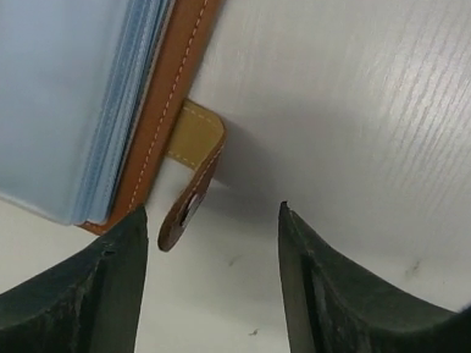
Query: How big is the gap between the gripper tips and the brown leather wallet (m)? Roughly is fine. Number only.
Result: 0.03
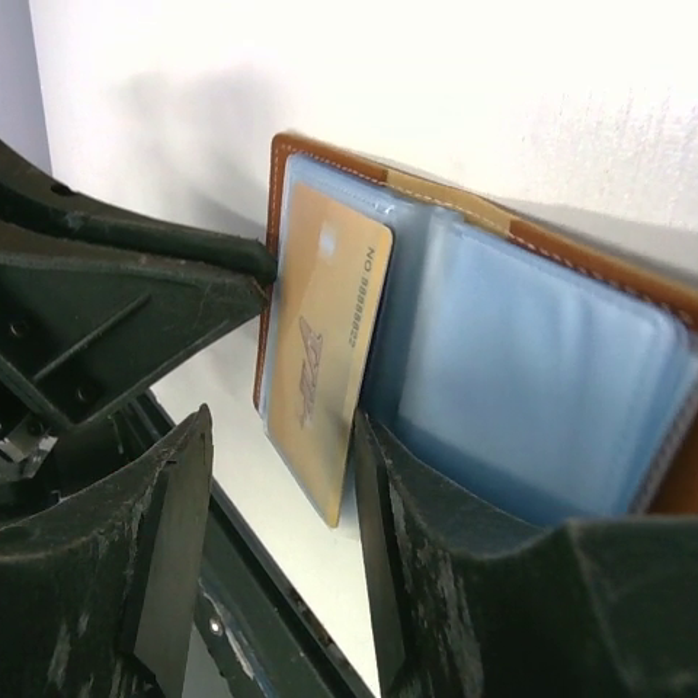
Query: How big is the gap between the gripper tips and the tan-gold credit card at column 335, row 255 (m)? Roughly is fine. Number only.
Result: 0.05
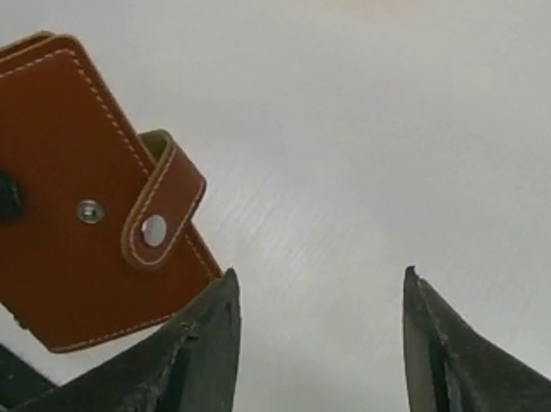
Query: How big is the gap between the gripper tips and the wallet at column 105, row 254 (m)? Roughly is fine. Number only.
Result: 0.10
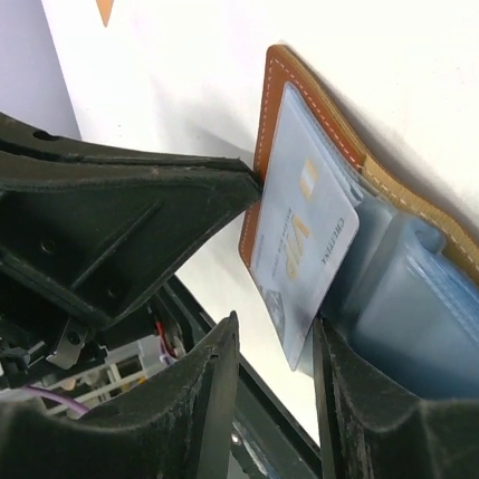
Query: How big is the gap between the gripper tips and the brown leather wallet (m)? Roughly is fine. Number only.
Result: 0.08
